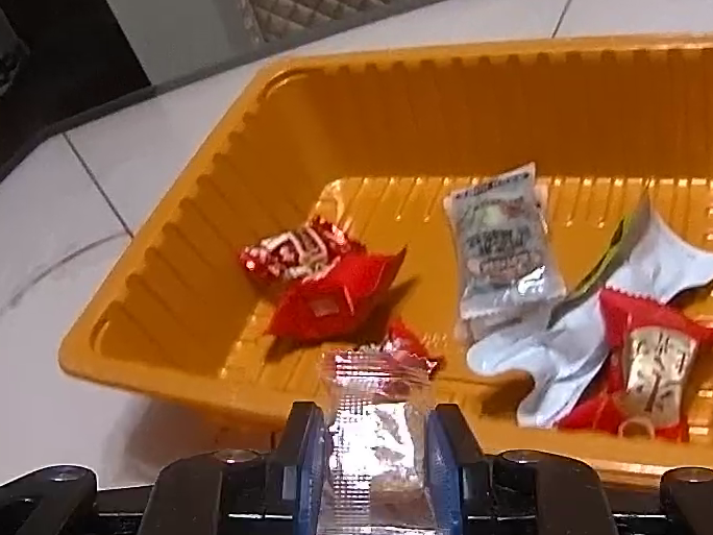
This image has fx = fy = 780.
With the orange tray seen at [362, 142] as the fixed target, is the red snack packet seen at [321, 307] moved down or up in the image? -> Up
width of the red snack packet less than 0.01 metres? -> No
